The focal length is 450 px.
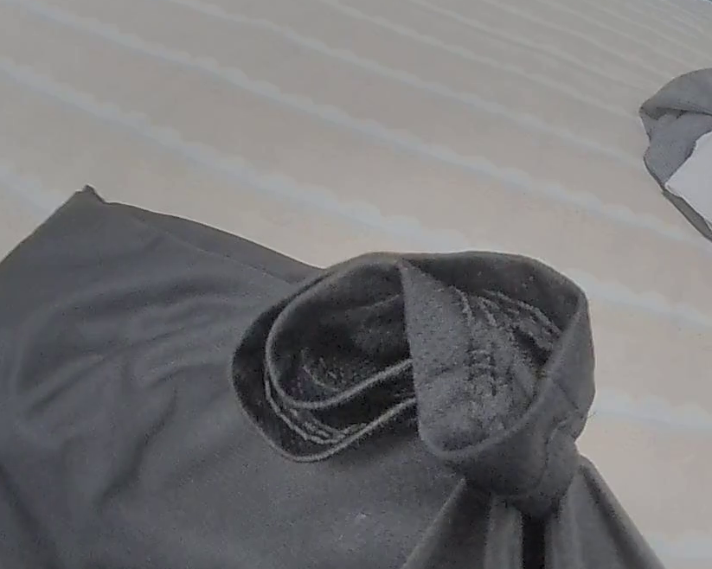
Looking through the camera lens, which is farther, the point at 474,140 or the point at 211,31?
the point at 211,31

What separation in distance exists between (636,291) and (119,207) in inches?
12.69

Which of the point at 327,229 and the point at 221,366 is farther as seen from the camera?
the point at 327,229

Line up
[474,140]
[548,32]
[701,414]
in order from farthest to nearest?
[548,32] → [474,140] → [701,414]

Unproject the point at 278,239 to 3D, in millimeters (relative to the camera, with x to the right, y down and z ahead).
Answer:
(-45, -25, 265)

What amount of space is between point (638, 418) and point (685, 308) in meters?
0.10

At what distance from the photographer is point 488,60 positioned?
38.8 centimetres

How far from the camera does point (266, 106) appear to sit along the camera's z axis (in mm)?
323

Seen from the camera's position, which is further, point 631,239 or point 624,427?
point 631,239

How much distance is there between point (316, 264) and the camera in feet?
0.84

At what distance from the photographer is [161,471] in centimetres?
18.9

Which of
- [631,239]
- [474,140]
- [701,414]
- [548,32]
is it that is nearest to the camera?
[701,414]

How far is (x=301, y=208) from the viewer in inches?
10.91

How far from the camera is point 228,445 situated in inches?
7.60

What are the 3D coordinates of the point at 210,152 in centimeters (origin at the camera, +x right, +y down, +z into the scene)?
(-9.7, -8.2, 29.5)

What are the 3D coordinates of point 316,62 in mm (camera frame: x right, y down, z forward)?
(-42, -179, 357)

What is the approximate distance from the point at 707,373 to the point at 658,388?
0.04 m

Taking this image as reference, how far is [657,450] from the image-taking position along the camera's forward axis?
20.3 centimetres

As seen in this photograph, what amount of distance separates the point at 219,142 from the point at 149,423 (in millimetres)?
182

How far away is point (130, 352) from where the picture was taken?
0.685ft

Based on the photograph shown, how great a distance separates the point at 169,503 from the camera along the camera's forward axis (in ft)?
0.60

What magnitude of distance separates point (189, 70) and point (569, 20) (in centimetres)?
45.8

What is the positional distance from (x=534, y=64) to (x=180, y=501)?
0.45m
